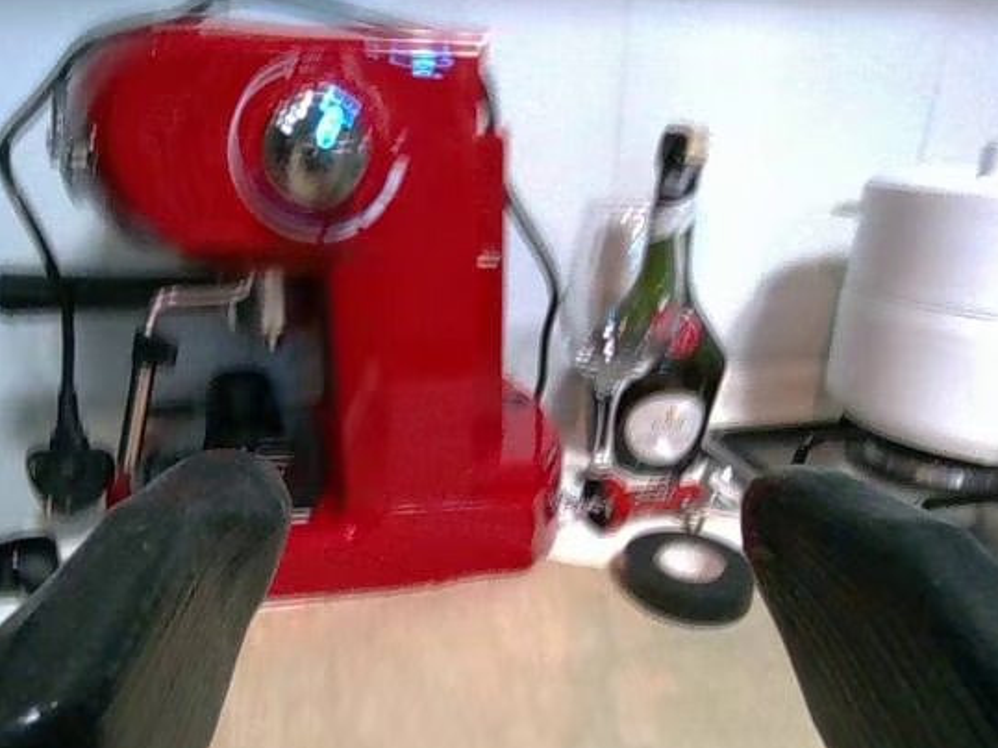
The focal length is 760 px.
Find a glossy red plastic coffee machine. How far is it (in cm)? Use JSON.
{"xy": [324, 165], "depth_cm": 32.5}
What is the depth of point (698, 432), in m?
0.533
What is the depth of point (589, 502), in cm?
48.8
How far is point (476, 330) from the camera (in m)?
0.391
